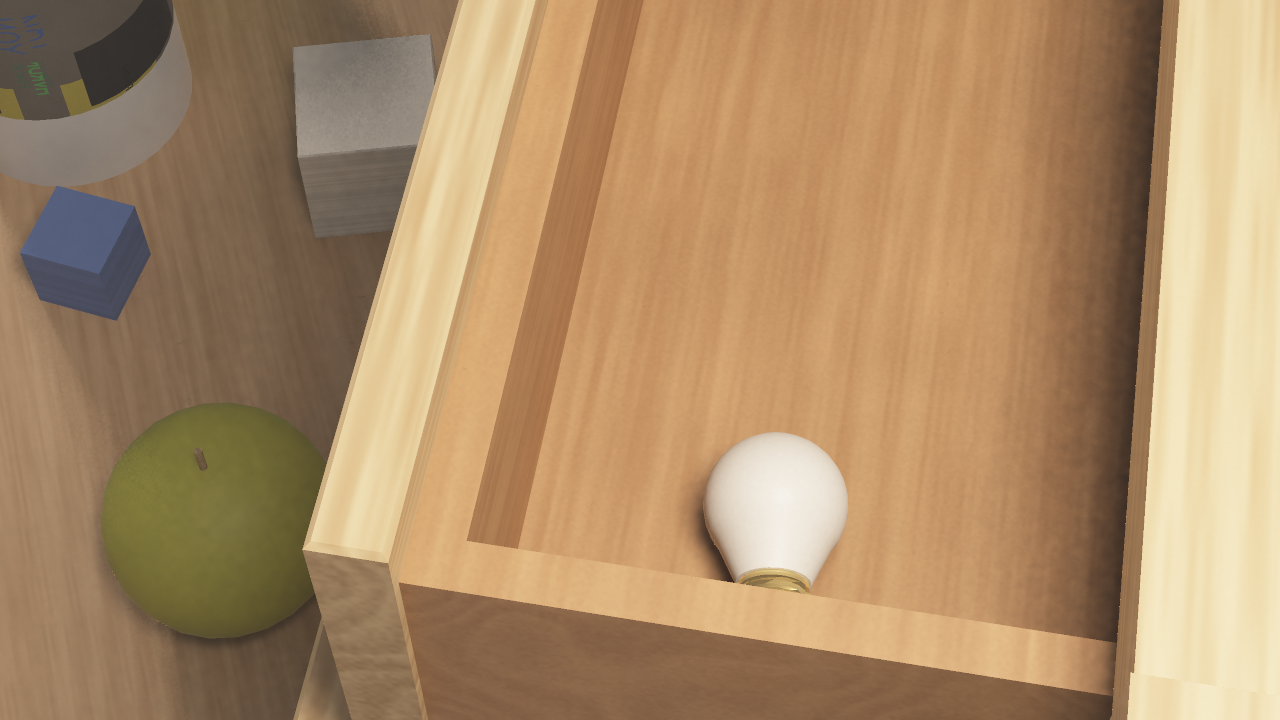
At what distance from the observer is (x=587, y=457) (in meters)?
0.383

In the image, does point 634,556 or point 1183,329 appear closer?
point 1183,329

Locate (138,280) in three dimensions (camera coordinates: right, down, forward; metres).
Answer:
(-0.180, -0.029, 0.814)

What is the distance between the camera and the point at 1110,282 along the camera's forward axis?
40.1 centimetres

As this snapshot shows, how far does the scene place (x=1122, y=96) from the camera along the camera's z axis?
0.423 m

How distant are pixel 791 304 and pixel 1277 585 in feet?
0.435

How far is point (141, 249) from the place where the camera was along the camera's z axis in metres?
0.811

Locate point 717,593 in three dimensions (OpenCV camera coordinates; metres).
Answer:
(0.011, 0.033, 0.316)

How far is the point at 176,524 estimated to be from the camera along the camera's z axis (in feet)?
2.259

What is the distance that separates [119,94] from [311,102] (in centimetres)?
7.2

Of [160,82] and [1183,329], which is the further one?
[160,82]

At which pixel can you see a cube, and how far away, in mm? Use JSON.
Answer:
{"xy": [360, 128], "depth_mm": 788}

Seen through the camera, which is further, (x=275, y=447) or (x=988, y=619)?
(x=275, y=447)

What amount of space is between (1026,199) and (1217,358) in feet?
0.372

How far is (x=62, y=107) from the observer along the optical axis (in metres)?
0.798

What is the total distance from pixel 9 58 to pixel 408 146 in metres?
0.139

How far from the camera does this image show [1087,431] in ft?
1.264

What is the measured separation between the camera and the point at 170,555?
0.689 m
